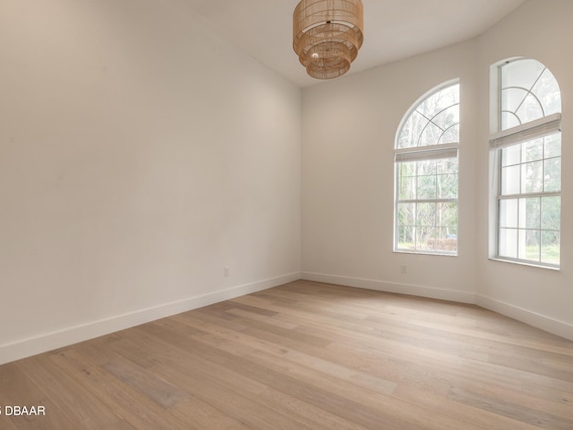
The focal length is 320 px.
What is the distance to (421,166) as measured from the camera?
4.54 meters

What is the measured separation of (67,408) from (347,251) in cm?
398

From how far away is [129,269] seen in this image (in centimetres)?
314

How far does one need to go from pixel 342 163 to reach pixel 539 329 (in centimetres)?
321

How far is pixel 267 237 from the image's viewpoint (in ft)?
16.0

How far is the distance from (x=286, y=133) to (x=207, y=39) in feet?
6.08

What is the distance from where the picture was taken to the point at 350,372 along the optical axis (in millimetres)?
2244

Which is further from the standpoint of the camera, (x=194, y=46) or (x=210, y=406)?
(x=194, y=46)

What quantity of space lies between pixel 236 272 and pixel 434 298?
2.71 metres

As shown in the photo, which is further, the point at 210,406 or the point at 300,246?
the point at 300,246

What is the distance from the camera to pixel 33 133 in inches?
98.9

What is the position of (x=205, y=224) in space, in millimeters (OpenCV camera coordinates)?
(-995, 111, 3906)

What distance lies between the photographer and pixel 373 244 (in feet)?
15.8

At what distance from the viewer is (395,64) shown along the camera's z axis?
461 cm

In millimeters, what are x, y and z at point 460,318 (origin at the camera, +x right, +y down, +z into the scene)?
(1905, 1133, 3454)

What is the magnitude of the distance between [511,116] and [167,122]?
3911 mm

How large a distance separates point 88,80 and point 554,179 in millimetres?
4521

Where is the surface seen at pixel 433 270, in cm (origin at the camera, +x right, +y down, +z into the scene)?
(201, 76, 431)

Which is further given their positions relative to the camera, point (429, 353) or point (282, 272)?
point (282, 272)

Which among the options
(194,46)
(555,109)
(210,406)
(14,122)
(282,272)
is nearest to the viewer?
(210,406)

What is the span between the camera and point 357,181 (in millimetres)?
4955

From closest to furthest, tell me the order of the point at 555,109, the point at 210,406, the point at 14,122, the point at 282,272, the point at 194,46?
the point at 210,406, the point at 14,122, the point at 555,109, the point at 194,46, the point at 282,272

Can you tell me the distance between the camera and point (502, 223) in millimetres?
3789
